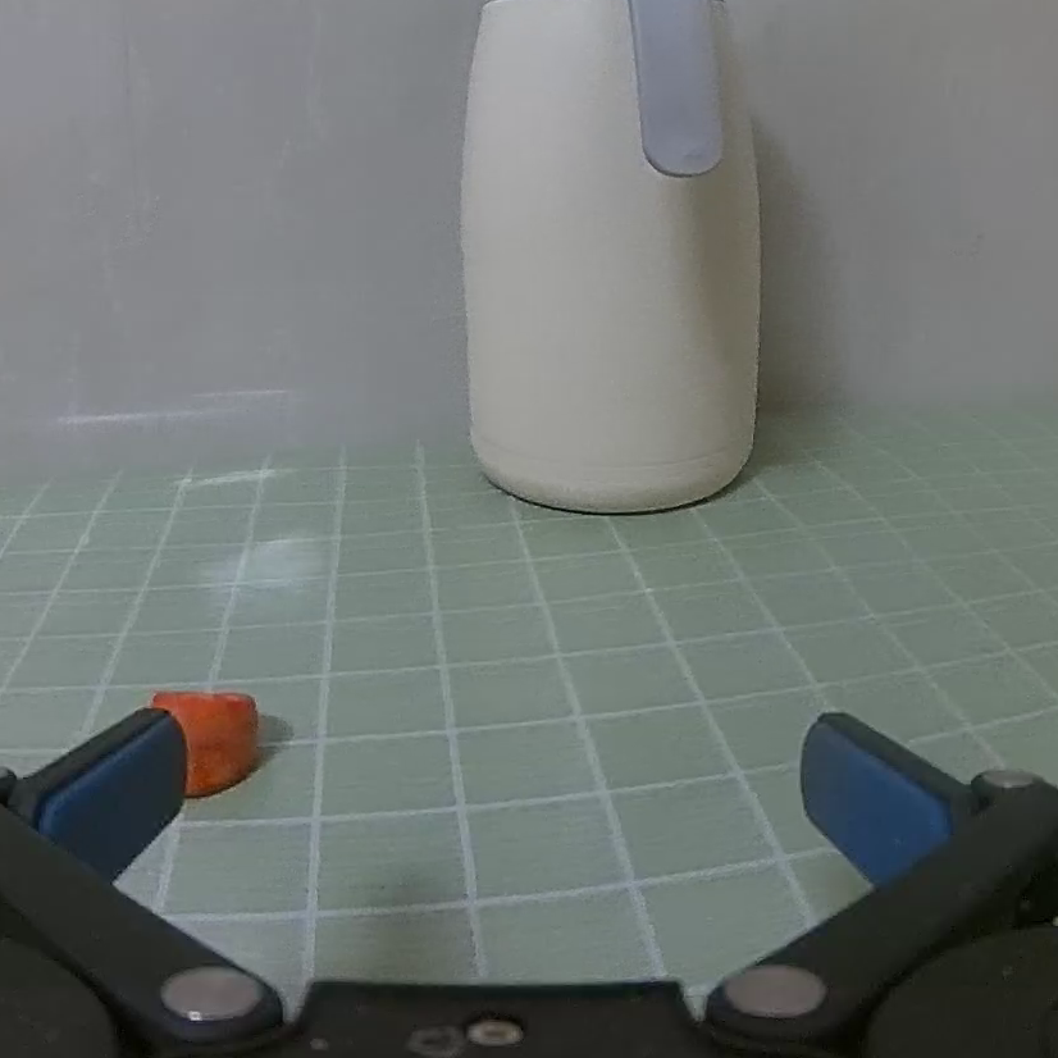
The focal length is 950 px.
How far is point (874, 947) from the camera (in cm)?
6.0
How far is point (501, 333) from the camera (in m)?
0.380
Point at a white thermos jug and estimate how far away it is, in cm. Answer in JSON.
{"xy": [609, 154], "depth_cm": 33.2}
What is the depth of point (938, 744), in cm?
24.1
